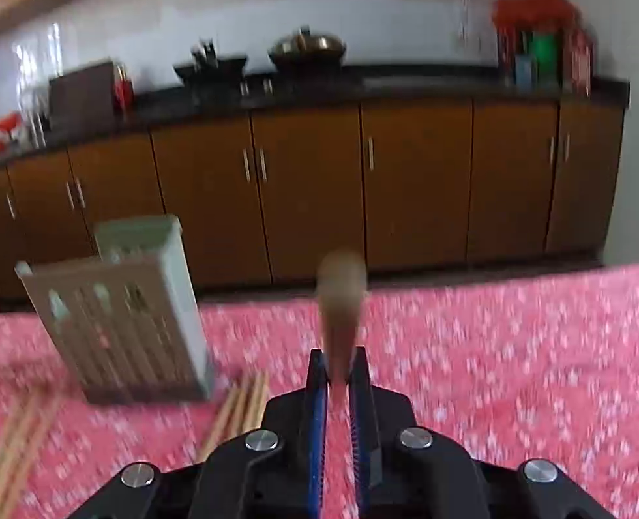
Question: How much extra distance from the camera does pixel (128, 111) have compared with pixel (608, 109) (m)? Digits only.
Answer: 0.35

Question: How far into the scene is pixel (104, 110), counting from the camera (m)? Digits only.
Answer: 1.70

Question: So which is further, pixel (493, 9) or pixel (212, 447)?
Answer: pixel (493, 9)

Question: Work out how far pixel (403, 71) is from the camera's viewpoint. Give it in m. Digits only.
Answer: 1.75

Question: Checking: how far is pixel (128, 111) from pixel (403, 71) (m)? Digits only.
Answer: 1.30

